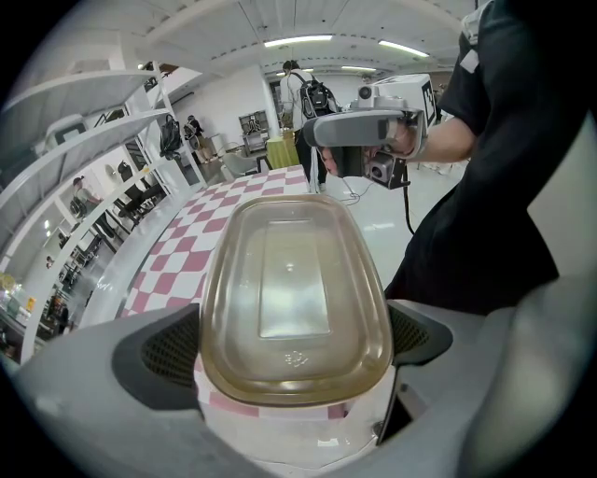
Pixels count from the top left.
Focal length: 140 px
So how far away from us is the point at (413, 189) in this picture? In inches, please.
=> Around 69.8 in
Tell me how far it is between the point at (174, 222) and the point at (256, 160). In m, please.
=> Around 1.308 m
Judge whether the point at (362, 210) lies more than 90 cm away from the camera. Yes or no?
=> Yes
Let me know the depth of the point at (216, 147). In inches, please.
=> Around 169.1 in
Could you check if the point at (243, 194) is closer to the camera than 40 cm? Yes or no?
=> No
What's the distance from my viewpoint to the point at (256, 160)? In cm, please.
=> Around 151.4 cm
